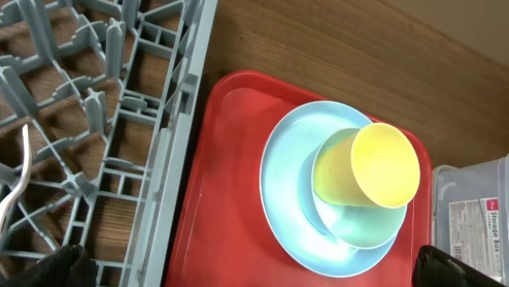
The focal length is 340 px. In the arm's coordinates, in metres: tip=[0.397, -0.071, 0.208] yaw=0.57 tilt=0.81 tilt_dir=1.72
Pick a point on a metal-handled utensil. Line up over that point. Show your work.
Metal-handled utensil: at (0, 215)
Where the gripper would land: (174, 246)
Gap right in the picture: about -0.105 m
Gap up in the picture: about 0.019 m
Picture right, in the arm's axes = (cos(yaw), sin(yaw)) = (cos(0.57), sin(0.57)) = (0.842, 0.540)
Picture up, in the arm's axes = (-sin(yaw), cos(yaw)) = (-0.540, 0.842)
Move = gap right * picture right + gap up * picture up = -0.105 * (0.842, 0.540) + 0.019 * (-0.540, 0.842) = (-0.099, -0.041) m
Goal = tip + move = (0.397, -0.071) + (-0.099, -0.041) = (0.298, -0.112) m
Length of the move = sqrt((-0.099)^2 + (-0.041)^2) = 0.107 m
Lined up before the move (within 0.02 m)? 0.107 >= 0.02, so no
